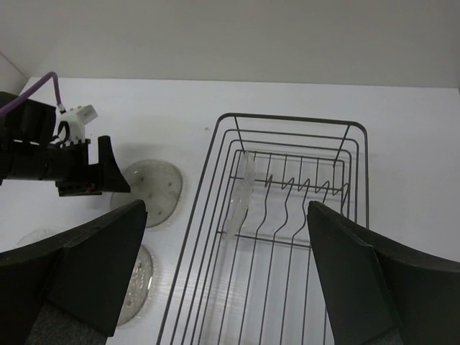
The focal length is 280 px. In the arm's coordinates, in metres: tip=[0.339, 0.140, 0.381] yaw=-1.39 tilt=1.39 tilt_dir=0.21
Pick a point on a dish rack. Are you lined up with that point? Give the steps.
Dish rack: at (246, 287)
Where the gripper would land if lowered vertically: (269, 289)
Error right in the image: about -0.038 m
Error up in the image: about 0.003 m
Image right, in the arm's axes = (cos(yaw), sin(yaw)) = (cos(-1.39), sin(-1.39)) = (0.180, -0.984)
Image up, in the arm's axes = (-sin(yaw), cos(yaw)) = (0.984, 0.180)
Move = error right * image right + error up * image up = -0.038 * (0.180, -0.984) + 0.003 * (0.984, 0.180) = (-0.004, 0.038) m
New position = tip + move = (0.339, 0.140) + (-0.004, 0.038) = (0.335, 0.178) m
Length of the move = sqrt((-0.004)^2 + 0.038^2) = 0.038 m
Lined up (within 0.02 m)? 0.038 >= 0.02, so no
